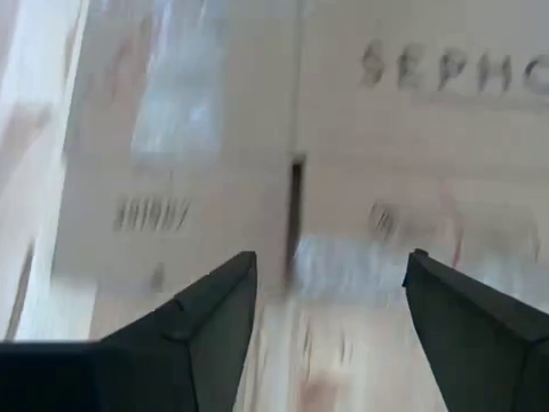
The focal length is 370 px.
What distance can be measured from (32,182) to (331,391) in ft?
0.772

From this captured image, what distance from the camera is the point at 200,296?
75 millimetres

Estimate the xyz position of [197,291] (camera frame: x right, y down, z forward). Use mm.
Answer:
(-16, 18, 78)

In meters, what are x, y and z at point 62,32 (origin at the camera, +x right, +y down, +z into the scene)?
(-0.149, -0.123, 0.272)

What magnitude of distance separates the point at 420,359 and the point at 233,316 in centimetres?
18.7

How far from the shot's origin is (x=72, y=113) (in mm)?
261

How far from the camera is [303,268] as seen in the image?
22.2cm

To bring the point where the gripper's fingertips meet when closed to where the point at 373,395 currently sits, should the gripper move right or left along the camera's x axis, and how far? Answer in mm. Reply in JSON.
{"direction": "right", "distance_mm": 42}

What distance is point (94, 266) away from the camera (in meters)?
0.237

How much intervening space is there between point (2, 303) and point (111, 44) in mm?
184

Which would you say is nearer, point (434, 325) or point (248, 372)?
point (434, 325)

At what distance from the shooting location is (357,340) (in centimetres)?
22.7

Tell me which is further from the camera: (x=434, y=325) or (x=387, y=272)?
(x=387, y=272)

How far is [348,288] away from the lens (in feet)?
0.724

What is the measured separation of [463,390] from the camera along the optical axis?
7.4 cm

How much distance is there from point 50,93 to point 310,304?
0.227 metres

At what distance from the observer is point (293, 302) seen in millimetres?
233

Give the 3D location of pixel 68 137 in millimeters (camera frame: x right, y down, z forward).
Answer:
(-138, -46, 258)

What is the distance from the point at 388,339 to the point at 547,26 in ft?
0.774

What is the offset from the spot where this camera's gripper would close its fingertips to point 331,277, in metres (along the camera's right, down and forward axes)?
(0.016, 0.024, 0.113)

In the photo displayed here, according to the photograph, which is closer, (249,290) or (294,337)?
(249,290)

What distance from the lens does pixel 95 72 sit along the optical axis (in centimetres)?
26.2

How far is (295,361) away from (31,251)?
18.3 centimetres

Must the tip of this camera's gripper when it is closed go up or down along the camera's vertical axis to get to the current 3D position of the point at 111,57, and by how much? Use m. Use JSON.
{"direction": "up", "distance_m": 0.119}

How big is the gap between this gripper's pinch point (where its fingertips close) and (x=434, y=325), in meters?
0.032
